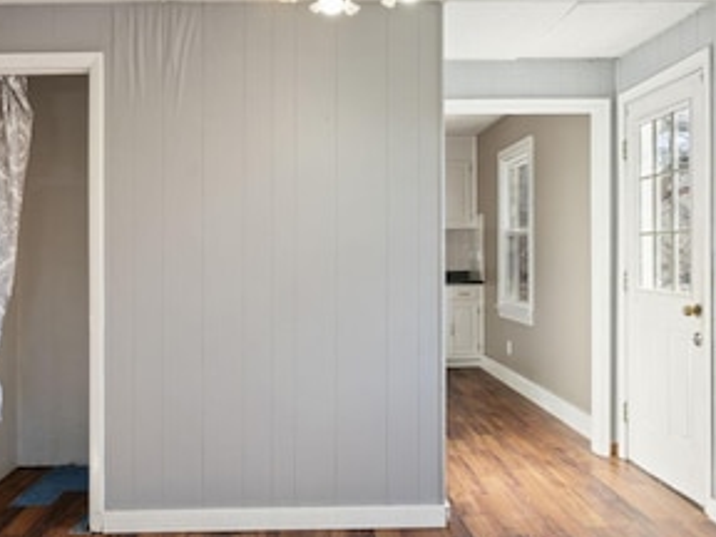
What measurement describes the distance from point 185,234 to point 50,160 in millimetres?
1438

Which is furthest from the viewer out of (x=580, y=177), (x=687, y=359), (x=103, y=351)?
(x=580, y=177)

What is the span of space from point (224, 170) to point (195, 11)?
703 millimetres

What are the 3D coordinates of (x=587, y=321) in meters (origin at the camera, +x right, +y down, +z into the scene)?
(1.45, 0.34, 5.03)

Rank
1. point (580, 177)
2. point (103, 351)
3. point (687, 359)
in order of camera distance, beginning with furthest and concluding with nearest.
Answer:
point (580, 177) > point (687, 359) > point (103, 351)

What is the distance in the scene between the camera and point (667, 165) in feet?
13.6

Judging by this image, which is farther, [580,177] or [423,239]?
[580,177]

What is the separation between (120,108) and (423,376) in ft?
5.79

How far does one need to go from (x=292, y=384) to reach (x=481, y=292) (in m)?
4.79

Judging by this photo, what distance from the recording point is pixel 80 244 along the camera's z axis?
4.31 m

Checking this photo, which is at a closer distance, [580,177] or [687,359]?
[687,359]

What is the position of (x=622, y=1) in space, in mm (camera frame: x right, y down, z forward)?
(1169, -1190, 3483)

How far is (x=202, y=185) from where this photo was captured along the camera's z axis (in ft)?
10.9

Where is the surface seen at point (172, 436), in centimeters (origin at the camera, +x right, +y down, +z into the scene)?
(-81, 72, 335)

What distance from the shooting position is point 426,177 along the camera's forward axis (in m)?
3.39

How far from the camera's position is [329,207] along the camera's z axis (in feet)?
11.1

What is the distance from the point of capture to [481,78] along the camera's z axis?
4608mm

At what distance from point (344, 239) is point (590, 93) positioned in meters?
2.09

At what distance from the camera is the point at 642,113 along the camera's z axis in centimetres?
434

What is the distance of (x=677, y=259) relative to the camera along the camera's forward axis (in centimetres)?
405

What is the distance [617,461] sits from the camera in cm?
458

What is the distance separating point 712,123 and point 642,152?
82 centimetres

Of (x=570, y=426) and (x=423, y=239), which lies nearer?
(x=423, y=239)
